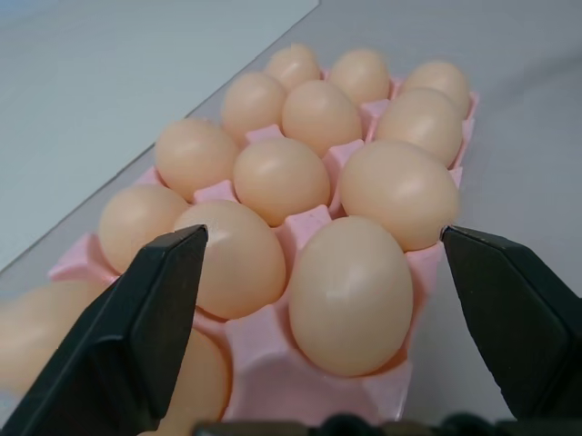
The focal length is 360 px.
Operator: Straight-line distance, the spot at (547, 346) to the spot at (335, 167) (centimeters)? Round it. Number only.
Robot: 11
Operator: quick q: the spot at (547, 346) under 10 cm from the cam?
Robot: yes
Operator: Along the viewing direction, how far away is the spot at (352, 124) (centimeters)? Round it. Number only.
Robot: 18
